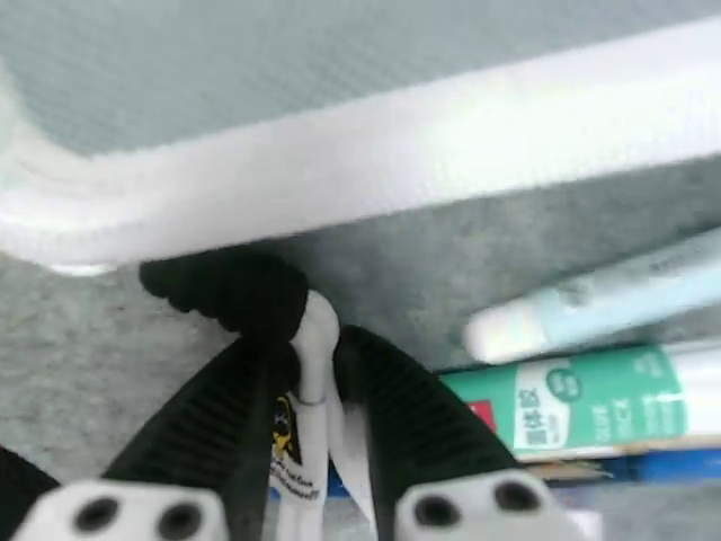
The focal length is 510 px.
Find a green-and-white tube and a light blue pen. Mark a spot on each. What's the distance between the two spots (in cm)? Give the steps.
Green-and-white tube: at (573, 406), depth ≈ 11.8 cm
Light blue pen: at (597, 300), depth ≈ 9.9 cm
Gap in the image plane ≈ 2.6 cm
Depth gap = 11.8 - 9.9 = 1.9 cm
Distance = √(gap in the image plane² + depth gap²) = √(2.6² + 1.9²) = 3.2 cm
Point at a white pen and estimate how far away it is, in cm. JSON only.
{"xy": [306, 393], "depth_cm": 12.0}
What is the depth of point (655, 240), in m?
0.098
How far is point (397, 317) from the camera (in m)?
0.114
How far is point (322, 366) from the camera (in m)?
0.119
